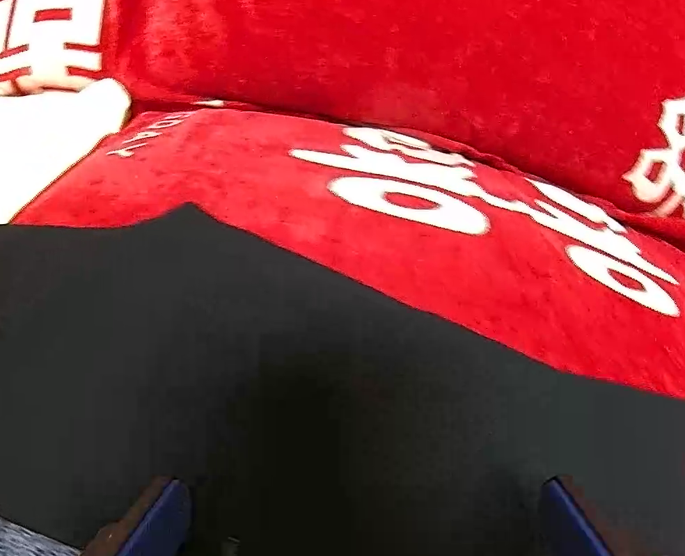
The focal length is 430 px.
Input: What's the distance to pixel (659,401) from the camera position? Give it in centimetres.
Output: 15.2 centimetres
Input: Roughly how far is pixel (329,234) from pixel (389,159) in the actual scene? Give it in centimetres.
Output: 15.0 centimetres
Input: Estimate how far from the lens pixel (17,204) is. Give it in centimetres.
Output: 27.7 centimetres
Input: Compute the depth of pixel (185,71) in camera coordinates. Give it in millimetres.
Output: 423 millimetres
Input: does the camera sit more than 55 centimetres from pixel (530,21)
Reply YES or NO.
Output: NO
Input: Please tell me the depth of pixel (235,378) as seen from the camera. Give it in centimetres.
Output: 15.8 centimetres
